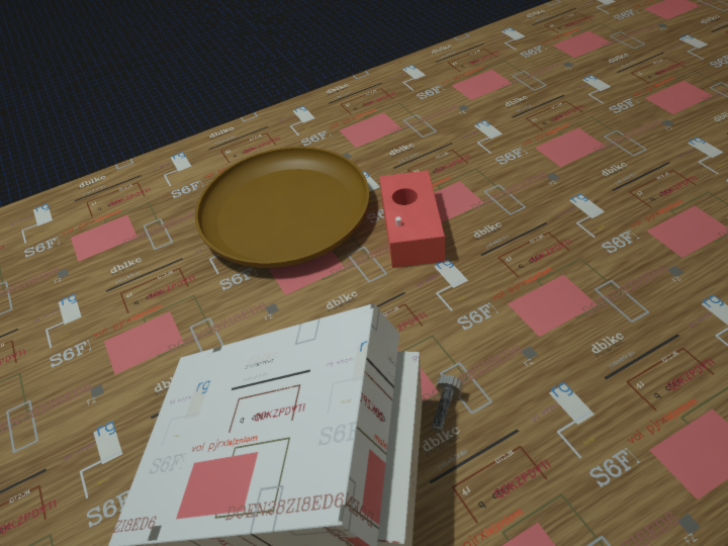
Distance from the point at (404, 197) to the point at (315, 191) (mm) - 97 millimeters
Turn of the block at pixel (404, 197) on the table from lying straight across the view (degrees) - 85°
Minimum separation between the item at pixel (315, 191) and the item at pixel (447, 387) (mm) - 159 millimeters
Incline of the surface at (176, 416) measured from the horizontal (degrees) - 25°
